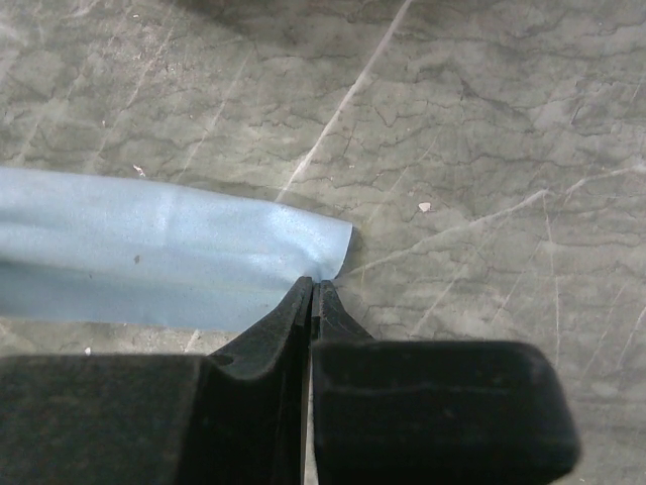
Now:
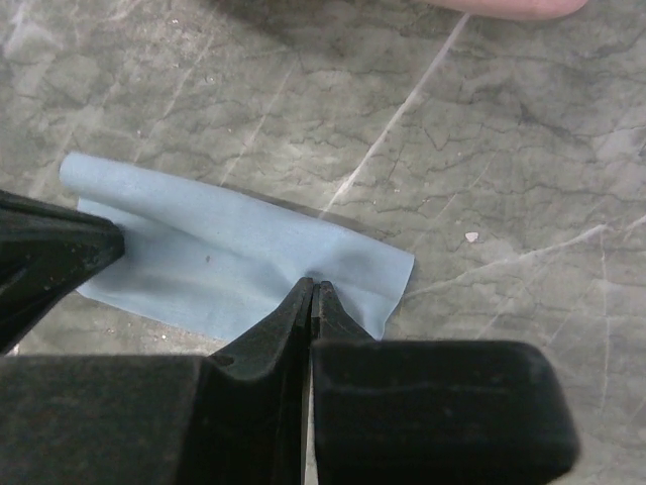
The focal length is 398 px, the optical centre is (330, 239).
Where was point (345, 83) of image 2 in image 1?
[299, 68]
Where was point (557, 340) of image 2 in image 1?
[511, 301]
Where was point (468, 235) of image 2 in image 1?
[421, 206]
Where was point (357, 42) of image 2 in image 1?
[308, 30]
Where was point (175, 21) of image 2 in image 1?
[135, 16]
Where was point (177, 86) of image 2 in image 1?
[139, 76]
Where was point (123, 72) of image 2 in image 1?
[87, 65]
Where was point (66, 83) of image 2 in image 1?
[30, 77]
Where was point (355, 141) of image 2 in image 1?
[311, 122]
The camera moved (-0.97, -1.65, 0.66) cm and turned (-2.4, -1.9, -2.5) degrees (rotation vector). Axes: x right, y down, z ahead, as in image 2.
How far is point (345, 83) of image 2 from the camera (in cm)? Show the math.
In image 1: (299, 68)
Lens distortion: small
Corrected for the turn = (299, 68) rotated by (2.4, 1.9, 2.5) degrees = (320, 47)
Parallax in y = 47 - 83 = -36 px
Pixels from centre = 47 - 239 = -192 px
Depth = (focal length * move down - pixels from centre * move ahead) / parallax = (398 * (-1.65) - (-192) * 0.66) / (-36) = (-656.7 - (-126.72)) / (-36) = -529.98 / (-36) = 14.7 cm
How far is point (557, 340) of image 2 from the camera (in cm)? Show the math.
In image 1: (511, 301)
Lens distortion: small
Corrected for the turn = (511, 301) rotated by (2.4, 1.9, 2.5) degrees = (523, 293)
Parallax in y = 293 - 340 = -47 px
Pixels from centre = 293 - 239 = 54 px
Depth = (focal length * move down - pixels from centre * move ahead) / parallax = (398 * (-1.65) - 54 * 0.66) / (-47) = (-656.7 - 35.64) / (-47) = -692.34 / (-47) = 14.7 cm
